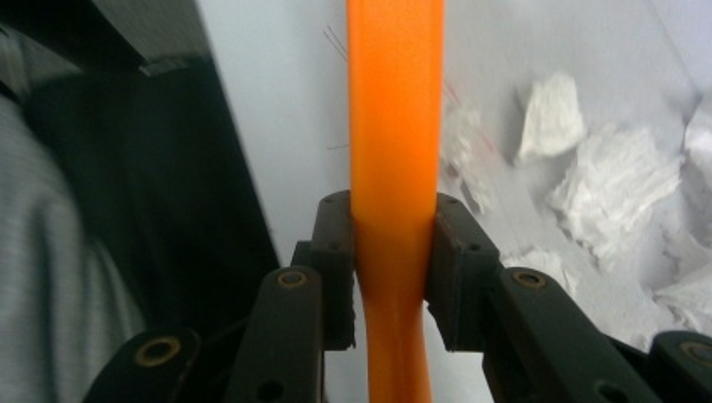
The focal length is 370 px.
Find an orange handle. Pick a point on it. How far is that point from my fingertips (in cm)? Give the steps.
Where the fingertips would meet: at (383, 229), depth ~ 11.2 cm
Orange handle: at (393, 26), depth ~ 7.9 cm
Ahead = object depth - fingertip depth = 7.9 - 11.2 = -3.3 cm
Right of the fingertips ~ -0.1 cm
Down from the fingertips ~ -4.6 cm
Straight-line distance = sqrt(ahead**2 + right**2 + down**2) = sqrt((-3.3)**2 + (-0.1)**2 + (-4.6)**2) = 5.7 cm
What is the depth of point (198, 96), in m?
0.293
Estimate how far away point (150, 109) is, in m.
0.288
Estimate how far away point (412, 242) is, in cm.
9.0
